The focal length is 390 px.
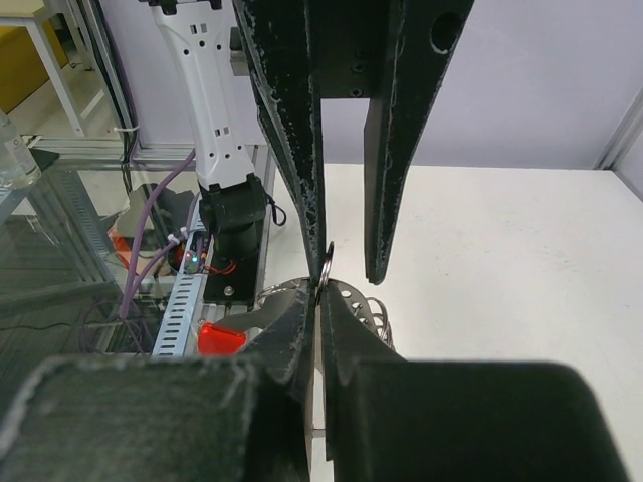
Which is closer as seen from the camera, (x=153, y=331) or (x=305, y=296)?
(x=305, y=296)

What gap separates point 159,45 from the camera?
0.670 m

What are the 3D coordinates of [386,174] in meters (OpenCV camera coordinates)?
(0.019, -0.021, 0.119)

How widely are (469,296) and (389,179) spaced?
1.595 ft

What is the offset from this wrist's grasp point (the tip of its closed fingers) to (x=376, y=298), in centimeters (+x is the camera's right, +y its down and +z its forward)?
(7.5, 5.9, 39.5)

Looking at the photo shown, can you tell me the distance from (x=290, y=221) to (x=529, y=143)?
55.1 cm

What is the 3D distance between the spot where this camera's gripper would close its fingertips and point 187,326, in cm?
40.6

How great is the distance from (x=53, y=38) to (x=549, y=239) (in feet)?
10.655

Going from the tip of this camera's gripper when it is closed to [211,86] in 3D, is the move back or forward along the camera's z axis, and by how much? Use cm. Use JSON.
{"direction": "forward", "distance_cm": 27.2}

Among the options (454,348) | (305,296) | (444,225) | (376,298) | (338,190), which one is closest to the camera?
(305,296)

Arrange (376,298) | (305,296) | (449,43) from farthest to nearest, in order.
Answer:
(376,298), (305,296), (449,43)

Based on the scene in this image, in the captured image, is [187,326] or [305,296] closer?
[305,296]

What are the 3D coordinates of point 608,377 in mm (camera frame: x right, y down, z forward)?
(351, 164, 477)

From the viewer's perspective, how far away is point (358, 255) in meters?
0.604

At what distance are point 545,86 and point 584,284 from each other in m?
0.395

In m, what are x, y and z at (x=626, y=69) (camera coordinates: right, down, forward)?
(0.564, -0.324, 0.721)

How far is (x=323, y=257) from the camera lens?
132 mm

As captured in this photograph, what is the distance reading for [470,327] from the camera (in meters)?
0.519

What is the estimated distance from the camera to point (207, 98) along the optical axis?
0.425 meters

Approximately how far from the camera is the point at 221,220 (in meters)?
0.498

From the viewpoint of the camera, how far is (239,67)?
15.6 cm

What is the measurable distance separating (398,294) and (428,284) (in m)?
0.051

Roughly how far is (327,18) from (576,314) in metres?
0.573

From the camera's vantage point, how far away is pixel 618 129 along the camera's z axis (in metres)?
0.803

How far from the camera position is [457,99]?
754 millimetres

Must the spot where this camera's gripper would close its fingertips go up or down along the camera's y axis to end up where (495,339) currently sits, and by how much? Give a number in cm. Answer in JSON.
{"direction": "down", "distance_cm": 10.8}

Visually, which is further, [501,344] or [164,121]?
[164,121]
